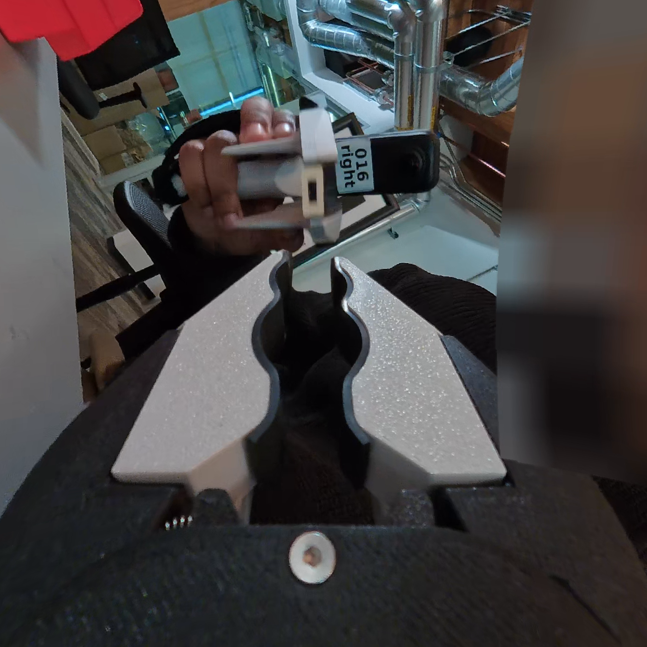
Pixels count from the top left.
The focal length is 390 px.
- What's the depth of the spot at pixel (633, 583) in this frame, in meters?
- The depth is 0.055 m.
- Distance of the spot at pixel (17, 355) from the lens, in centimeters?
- Maybe 13.0 cm.
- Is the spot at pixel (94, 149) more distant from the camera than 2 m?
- Yes.
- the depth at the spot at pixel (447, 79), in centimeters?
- Looks like 262.1 cm.
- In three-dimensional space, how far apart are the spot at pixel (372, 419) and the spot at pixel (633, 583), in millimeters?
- Around 41 mm.
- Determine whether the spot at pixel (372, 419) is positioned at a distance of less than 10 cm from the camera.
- Yes.
